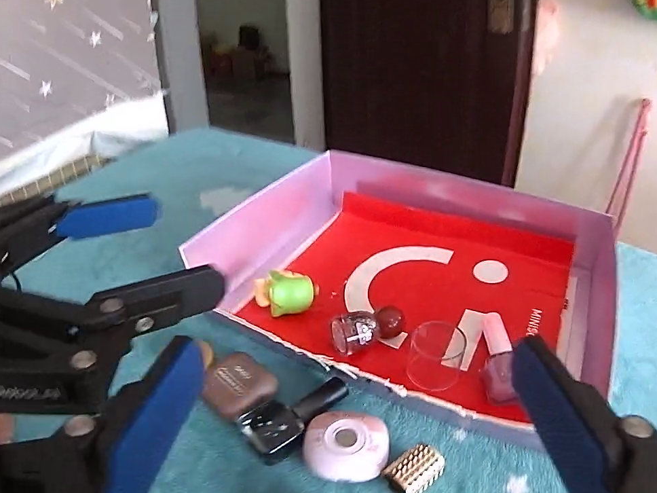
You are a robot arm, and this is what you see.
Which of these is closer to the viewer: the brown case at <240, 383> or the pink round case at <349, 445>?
The pink round case.
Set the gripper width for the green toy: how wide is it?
It measures about 0.048 meters.
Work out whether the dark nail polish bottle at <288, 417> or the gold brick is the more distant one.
It would be the dark nail polish bottle.
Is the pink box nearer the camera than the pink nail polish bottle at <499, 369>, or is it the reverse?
The closer one is the pink nail polish bottle.
